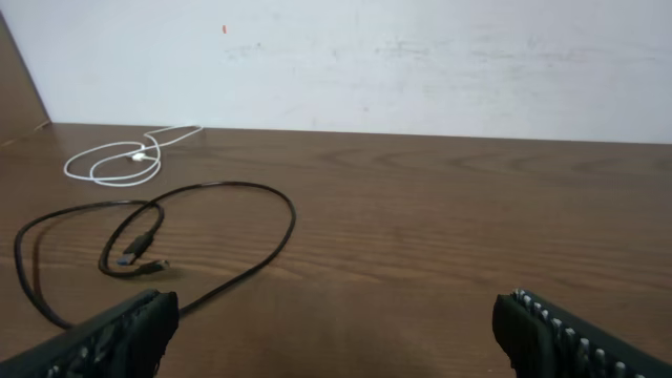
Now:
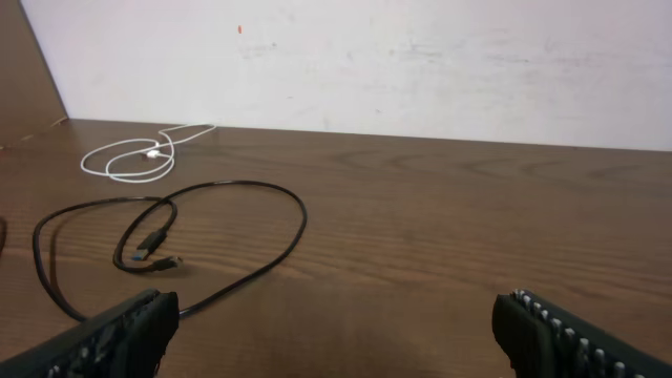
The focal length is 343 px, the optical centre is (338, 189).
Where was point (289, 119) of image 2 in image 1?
[276, 118]
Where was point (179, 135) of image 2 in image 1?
[165, 138]
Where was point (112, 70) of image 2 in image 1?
[95, 73]
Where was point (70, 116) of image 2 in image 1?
[53, 119]
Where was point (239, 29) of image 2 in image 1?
[224, 29]
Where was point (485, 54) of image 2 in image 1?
[470, 50]
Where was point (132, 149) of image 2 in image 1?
[117, 152]
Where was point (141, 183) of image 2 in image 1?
[126, 186]
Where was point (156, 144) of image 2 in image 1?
[142, 147]
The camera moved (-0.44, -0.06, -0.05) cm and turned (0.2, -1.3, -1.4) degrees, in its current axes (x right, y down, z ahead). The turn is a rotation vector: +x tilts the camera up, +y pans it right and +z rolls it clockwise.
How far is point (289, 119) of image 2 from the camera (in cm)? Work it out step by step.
In image 1: (276, 118)
Lens distortion: small
With the camera's turn undone = (276, 118) rotated by (-0.2, 1.3, 1.4) degrees = (286, 118)
Disparity in x = 286 - 289 = -3 px, too small to triangulate
Estimated depth: about 61.5 cm
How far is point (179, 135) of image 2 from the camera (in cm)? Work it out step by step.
In image 1: (165, 138)
Lens distortion: small
With the camera's turn undone = (165, 138) rotated by (-0.2, 1.3, 1.4) degrees = (176, 136)
Disparity in x = 176 - 179 = -3 px, too small to triangulate
Estimated depth: about 59.1 cm
